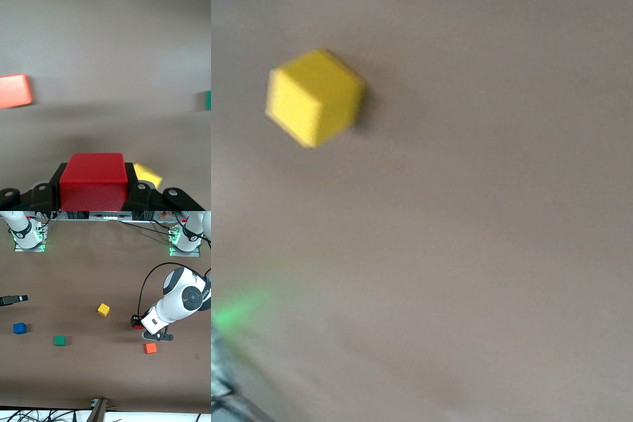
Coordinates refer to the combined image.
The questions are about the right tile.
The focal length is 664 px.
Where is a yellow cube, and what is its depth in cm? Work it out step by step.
Pixel: (316, 96)
Edges: (283, 65), (347, 129)
Size in pixels = √((347 - 283)² + (129 - 65)²) = 91 px
Physical size ≈ 7.1 cm
Depth = focal length · physical size / size in pixels = 664 · 7.1 / 91 = 51.8 cm
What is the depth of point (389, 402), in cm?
77.6
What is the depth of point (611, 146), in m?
0.40
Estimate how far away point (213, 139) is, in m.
0.74
